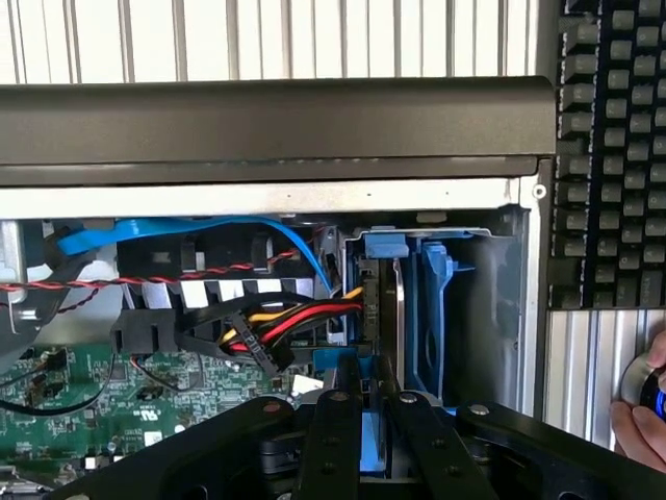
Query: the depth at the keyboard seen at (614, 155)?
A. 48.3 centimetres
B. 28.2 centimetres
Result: B. 28.2 centimetres
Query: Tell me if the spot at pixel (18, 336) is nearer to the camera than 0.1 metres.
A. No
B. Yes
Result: A. No
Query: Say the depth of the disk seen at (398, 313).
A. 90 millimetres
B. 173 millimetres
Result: B. 173 millimetres
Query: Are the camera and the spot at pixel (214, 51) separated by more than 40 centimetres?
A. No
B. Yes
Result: A. No
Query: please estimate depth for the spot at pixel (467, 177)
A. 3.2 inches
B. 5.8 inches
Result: B. 5.8 inches
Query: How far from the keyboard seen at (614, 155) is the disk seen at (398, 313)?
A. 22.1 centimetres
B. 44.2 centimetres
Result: A. 22.1 centimetres
